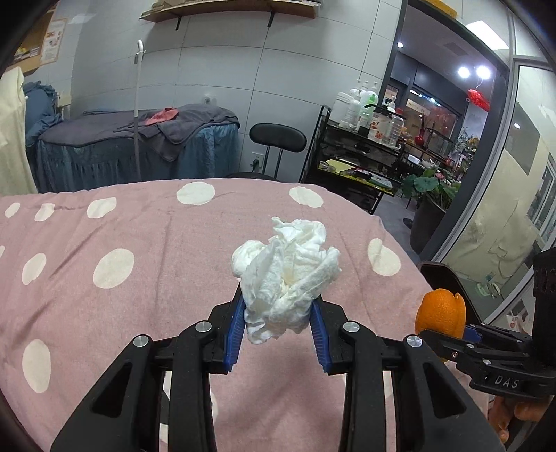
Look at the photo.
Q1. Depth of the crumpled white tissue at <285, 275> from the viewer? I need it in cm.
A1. About 10.0 centimetres from the camera.

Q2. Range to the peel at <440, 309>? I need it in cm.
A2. I'd estimate 12.5 centimetres.

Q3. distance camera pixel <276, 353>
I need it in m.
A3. Roughly 0.188 metres from the viewpoint.

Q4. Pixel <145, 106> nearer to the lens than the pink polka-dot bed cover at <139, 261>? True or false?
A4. false

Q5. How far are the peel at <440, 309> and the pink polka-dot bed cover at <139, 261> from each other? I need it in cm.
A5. Around 32.1 centimetres, point to point.

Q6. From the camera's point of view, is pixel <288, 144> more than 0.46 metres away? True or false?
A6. true

